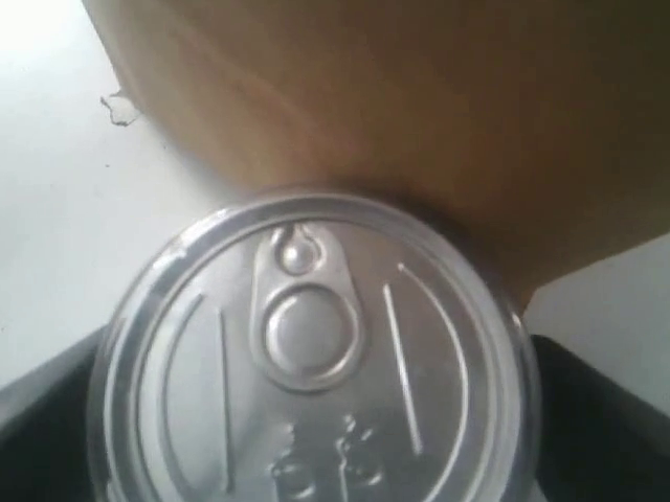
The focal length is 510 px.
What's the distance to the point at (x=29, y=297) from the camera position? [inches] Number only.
8.5
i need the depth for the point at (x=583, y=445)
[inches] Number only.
3.7
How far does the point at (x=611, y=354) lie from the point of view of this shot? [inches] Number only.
7.9
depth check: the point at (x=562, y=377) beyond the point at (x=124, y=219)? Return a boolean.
false
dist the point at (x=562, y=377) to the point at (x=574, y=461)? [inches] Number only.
0.6
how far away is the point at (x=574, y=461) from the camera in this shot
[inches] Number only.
3.8
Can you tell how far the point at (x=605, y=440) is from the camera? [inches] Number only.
3.4
